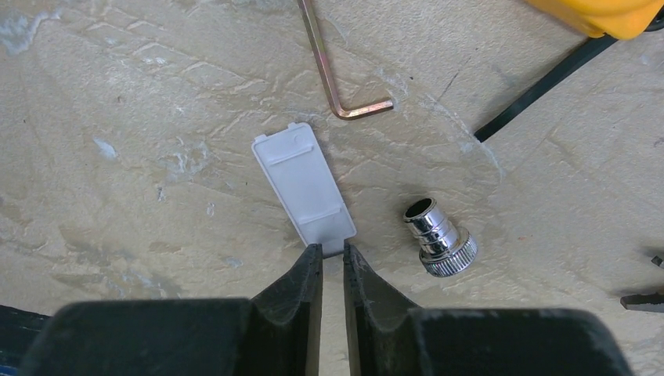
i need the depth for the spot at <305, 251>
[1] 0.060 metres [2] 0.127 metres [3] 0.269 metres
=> 2
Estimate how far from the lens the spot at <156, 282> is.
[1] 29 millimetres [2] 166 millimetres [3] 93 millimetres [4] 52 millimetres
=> 2
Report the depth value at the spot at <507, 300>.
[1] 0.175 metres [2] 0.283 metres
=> 1
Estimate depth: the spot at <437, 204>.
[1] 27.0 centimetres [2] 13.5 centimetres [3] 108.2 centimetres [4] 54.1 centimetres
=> 2
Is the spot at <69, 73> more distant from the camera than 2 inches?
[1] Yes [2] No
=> 1
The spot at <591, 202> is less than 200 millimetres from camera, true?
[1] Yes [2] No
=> 1
